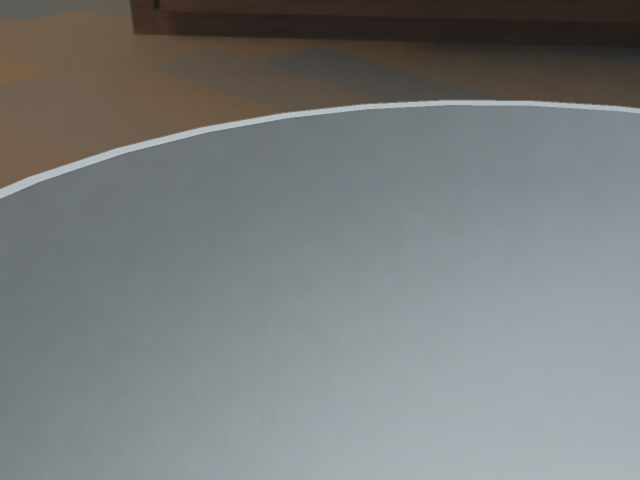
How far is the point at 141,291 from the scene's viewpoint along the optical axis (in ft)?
0.481

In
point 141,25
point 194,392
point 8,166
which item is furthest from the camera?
point 141,25

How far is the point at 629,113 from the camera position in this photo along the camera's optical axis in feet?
0.515

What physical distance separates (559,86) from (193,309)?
32.7 cm

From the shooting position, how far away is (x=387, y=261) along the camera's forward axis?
0.169 metres

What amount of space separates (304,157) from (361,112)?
1.5 centimetres

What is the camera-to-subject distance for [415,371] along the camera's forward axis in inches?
6.59

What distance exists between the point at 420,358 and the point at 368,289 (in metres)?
0.018

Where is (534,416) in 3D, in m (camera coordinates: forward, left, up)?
(0.165, -0.044, -0.036)

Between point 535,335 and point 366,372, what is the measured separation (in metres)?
0.037

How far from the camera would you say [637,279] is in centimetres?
16.3

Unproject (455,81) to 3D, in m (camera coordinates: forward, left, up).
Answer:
(0.437, -0.074, 0.087)

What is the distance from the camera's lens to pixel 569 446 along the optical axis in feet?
0.529

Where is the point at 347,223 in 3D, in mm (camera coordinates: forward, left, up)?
(166, -6, 3)

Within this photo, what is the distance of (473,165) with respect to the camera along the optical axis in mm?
166

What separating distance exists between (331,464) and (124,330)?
0.049 m

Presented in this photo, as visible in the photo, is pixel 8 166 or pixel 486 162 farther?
pixel 8 166

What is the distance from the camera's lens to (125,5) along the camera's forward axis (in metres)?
0.619

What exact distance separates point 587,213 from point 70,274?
103mm

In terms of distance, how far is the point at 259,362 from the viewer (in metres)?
0.159

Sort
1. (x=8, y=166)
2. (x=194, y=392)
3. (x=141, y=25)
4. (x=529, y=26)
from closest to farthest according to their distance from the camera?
(x=194, y=392), (x=8, y=166), (x=529, y=26), (x=141, y=25)

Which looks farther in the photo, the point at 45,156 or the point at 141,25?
the point at 141,25
